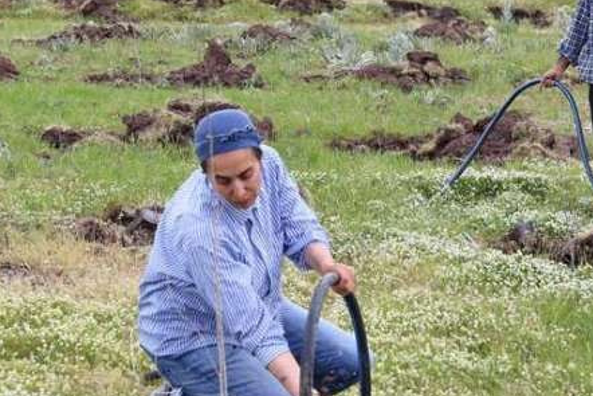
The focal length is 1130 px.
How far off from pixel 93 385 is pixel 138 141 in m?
9.83

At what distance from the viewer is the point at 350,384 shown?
7.78m

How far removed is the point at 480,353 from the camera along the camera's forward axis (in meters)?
9.45

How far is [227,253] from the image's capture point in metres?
6.73

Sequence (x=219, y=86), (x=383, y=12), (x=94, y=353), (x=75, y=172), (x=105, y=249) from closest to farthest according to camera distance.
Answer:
(x=94, y=353) → (x=105, y=249) → (x=75, y=172) → (x=219, y=86) → (x=383, y=12)

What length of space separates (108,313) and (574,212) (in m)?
6.25

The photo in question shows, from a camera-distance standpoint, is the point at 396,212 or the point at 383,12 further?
the point at 383,12

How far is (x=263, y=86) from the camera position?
883 inches

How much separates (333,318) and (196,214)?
3.72m

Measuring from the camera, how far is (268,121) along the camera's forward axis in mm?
18535

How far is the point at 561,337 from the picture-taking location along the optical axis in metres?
9.53

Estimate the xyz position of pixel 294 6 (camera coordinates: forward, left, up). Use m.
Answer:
(32.55, 0.05, 5.51)

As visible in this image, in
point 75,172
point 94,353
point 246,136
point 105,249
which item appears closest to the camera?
point 246,136

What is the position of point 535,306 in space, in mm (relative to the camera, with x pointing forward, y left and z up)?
(10371, -2218, -1006)

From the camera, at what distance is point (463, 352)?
9.19 m

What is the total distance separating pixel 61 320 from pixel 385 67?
1489cm

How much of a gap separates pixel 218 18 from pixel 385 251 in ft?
67.1

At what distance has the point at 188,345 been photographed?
696 cm

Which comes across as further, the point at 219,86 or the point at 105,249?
the point at 219,86

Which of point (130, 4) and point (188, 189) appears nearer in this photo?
point (188, 189)

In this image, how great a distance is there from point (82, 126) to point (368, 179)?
544 centimetres

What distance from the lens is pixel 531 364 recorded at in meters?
9.02

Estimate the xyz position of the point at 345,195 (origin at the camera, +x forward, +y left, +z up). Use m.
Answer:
(14.65, -0.64, 0.03)
